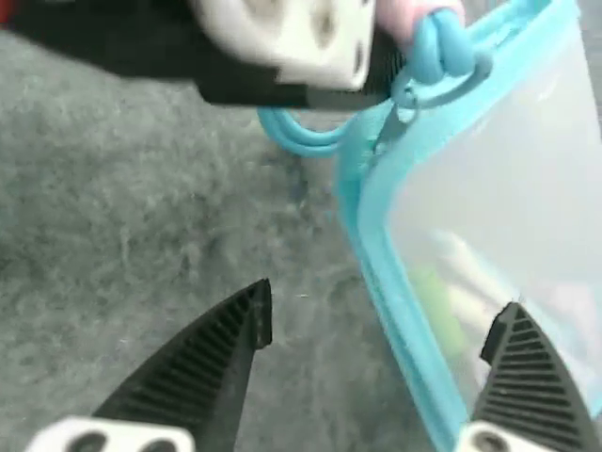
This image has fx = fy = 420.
Query: At what distance from the camera does the spot at column 217, row 178 appear?
(A) 4.1in
(B) 7.5in
Result: B
Query: i need the depth for the spot at column 87, row 94
(A) 7.0in
(B) 12.4in
(C) 22.1in
Result: A
Query: Please estimate how far the spot at column 40, row 267 lies from the spot at column 329, row 315.
(A) 10.3in
(B) 4.7in
Result: B
Query: Is the spot at column 97, row 220 further back in the scene than the spot at column 515, row 430?
(A) Yes
(B) No
Result: A
Query: How much distance lies between the spot at column 97, row 220 and the spot at column 515, row 430, point to point?
(A) 8.9in
(B) 3.2in
(C) 4.5in
(D) 6.3in
Result: D
Query: Please tell me the depth of the spot at column 329, row 315 as seen from the camera.
(A) 7.8in
(B) 20.7in
(C) 4.8in
(D) 12.7in
Result: A
Query: depth from camera for the spot at column 161, row 152
(A) 34.2in
(B) 74.3in
(C) 7.3in
(D) 15.8in
Result: C
